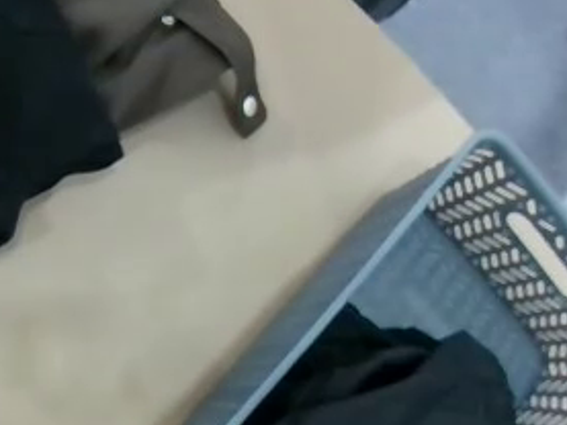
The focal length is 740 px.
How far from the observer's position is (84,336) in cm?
47.1

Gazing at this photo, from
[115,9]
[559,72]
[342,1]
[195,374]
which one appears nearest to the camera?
[115,9]

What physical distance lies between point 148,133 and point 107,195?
5.4 cm

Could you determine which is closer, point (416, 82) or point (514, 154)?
point (514, 154)

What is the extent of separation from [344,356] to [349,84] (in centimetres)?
24.2

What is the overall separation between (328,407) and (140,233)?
0.647 feet

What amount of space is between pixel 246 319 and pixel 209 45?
188 mm

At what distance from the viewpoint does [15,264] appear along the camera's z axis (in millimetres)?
464

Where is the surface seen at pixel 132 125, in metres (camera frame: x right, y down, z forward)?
(-0.096, -0.057, 0.472)

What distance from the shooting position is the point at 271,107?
553 mm

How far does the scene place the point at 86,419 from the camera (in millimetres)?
461

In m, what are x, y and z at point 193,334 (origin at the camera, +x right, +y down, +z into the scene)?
(-0.061, 0.082, 0.498)

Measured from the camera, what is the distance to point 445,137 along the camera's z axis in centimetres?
60.6

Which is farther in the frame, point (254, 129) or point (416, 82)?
point (416, 82)

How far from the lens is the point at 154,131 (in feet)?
1.695

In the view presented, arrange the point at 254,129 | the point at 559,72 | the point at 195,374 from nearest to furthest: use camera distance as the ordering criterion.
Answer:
the point at 195,374 < the point at 254,129 < the point at 559,72

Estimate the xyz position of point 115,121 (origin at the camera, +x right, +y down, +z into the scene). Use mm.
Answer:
(-103, -59, 458)

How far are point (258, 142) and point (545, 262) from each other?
22.5cm

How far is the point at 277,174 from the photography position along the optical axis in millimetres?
544

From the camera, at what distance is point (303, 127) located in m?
0.560

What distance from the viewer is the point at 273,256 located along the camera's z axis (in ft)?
1.739

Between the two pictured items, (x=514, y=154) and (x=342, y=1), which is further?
(x=342, y=1)

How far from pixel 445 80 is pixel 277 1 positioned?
1.236m
